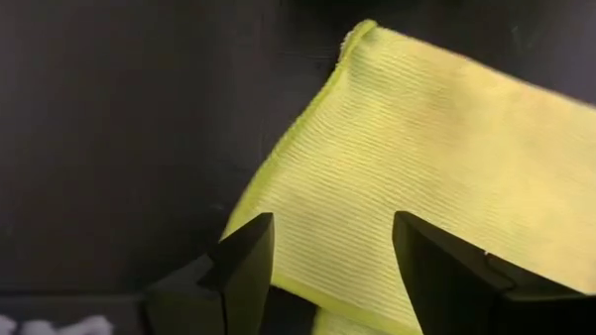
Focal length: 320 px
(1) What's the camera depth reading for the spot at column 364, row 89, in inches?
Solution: 5.8
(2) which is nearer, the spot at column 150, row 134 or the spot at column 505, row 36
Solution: spot at column 150, row 134
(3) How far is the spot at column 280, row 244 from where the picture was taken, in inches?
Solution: 5.1
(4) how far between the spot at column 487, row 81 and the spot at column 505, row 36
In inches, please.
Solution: 1.6
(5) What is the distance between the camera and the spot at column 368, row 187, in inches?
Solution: 5.4
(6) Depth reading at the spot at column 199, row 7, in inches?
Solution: 5.9
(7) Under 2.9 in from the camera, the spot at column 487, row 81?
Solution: No
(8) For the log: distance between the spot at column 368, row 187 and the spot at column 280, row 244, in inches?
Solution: 1.7
